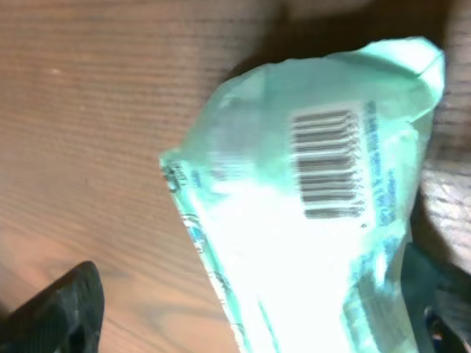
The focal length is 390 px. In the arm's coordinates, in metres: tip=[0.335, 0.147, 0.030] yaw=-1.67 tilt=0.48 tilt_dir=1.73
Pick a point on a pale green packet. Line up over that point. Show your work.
Pale green packet: at (292, 169)
Going straight down, the gripper lands at: (300, 184)
Gap right in the picture ≈ 0.009 m (measured in the arm's xy plane; from this camera angle, the point appears left of the landing spot)
Gap up in the picture ≈ 0.034 m
Picture right, in the arm's axes = (cos(yaw), sin(yaw)) = (cos(-1.67), sin(-1.67)) = (-0.099, -0.995)
Picture up, in the arm's axes = (-sin(yaw), cos(yaw)) = (0.995, -0.099)
Move = gap right * picture right + gap up * picture up = 0.009 * (-0.099, -0.995) + 0.034 * (0.995, -0.099) = (0.033, -0.012) m
New position = tip + move = (0.335, 0.147) + (0.033, -0.012) = (0.368, 0.135) m
Distance to move = sqrt(0.033^2 + (-0.012)^2) = 0.035 m
Lined up before the move (within 0.02 m)? 0.035 >= 0.02, so no
